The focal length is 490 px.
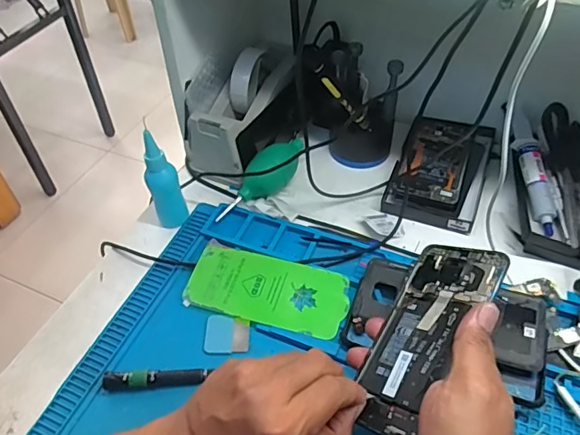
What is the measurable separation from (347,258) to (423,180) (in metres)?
0.136

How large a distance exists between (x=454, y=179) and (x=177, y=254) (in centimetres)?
32.7

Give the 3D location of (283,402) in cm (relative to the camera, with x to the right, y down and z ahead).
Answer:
(-0.4, 11.5, 30.1)

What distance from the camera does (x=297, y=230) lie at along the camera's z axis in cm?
54.1

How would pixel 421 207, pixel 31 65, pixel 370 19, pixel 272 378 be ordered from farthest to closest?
pixel 31 65, pixel 370 19, pixel 421 207, pixel 272 378

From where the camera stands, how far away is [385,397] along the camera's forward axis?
35.5 centimetres

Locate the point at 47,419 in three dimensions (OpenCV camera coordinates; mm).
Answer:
(-211, 176, 415)

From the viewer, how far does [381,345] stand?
38.8cm

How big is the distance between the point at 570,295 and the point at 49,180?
162.3 cm

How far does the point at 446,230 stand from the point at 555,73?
1.123ft

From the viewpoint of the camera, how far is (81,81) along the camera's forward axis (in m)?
1.852

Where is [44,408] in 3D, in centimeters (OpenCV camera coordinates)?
(-21.6, 16.8, 42.0)

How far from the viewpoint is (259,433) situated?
11.44 inches

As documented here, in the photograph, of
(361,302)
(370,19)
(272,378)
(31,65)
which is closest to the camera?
(272,378)

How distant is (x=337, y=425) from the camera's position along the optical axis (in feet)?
1.101

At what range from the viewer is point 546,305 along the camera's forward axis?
45.9cm

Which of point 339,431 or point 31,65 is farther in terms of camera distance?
point 31,65

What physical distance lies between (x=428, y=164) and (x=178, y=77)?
310 mm

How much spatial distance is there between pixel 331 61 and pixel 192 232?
0.253 metres

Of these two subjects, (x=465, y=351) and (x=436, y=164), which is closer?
(x=465, y=351)

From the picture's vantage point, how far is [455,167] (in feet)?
1.912

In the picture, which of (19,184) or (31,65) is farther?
(31,65)

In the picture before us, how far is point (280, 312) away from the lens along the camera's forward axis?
468 millimetres
